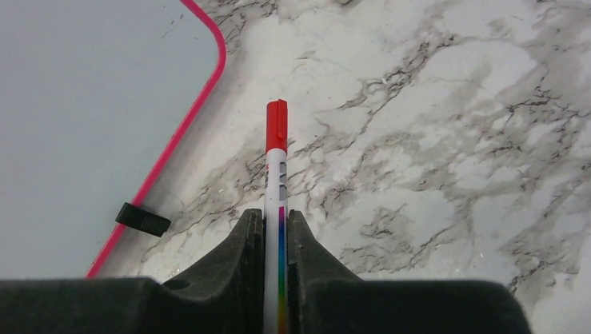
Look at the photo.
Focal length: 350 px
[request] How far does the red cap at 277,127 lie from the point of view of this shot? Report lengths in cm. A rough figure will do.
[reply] approx. 18 centimetres
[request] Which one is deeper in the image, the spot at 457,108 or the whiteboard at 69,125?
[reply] the spot at 457,108
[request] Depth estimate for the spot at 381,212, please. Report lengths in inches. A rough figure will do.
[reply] approx. 9 inches
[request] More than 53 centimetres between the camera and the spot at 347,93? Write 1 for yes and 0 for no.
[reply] 0
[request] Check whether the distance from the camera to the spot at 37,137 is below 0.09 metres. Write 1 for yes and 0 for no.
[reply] 0
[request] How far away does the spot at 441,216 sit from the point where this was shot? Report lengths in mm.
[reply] approx. 227 millimetres
